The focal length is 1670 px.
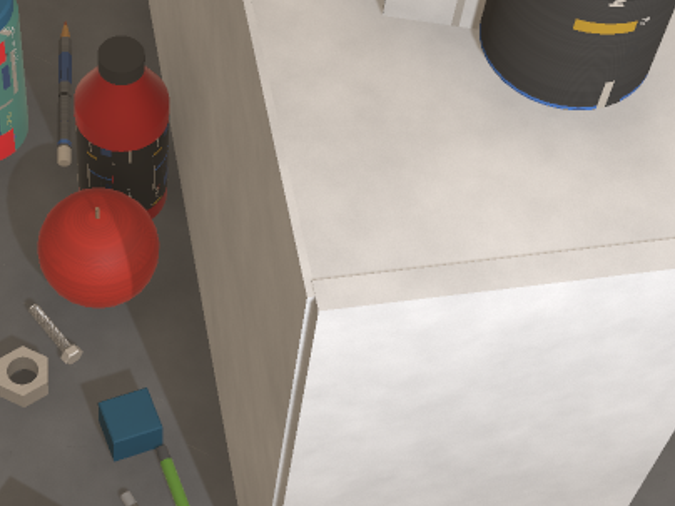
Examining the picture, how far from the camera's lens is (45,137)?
47.49 inches

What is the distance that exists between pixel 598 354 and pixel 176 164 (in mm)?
479

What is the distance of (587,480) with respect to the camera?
0.94 metres

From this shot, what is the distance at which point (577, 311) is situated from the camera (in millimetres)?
764

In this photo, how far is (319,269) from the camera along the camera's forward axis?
28.69 inches

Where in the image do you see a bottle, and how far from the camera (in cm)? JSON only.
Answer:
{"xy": [122, 126], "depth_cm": 107.8}

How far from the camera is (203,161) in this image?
1.05 metres

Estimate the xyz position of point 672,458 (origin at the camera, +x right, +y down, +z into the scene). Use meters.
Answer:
(0.222, 0.137, 1.119)

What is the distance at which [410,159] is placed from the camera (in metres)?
0.77

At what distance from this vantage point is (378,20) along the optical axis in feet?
2.65

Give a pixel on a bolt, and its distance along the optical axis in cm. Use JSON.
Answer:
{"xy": [55, 336], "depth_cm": 111.0}

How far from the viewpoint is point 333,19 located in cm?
80.5

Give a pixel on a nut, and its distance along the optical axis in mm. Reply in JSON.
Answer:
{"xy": [15, 364], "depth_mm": 1096}

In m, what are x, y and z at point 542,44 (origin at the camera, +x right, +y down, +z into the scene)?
(0.092, -0.093, 0.751)
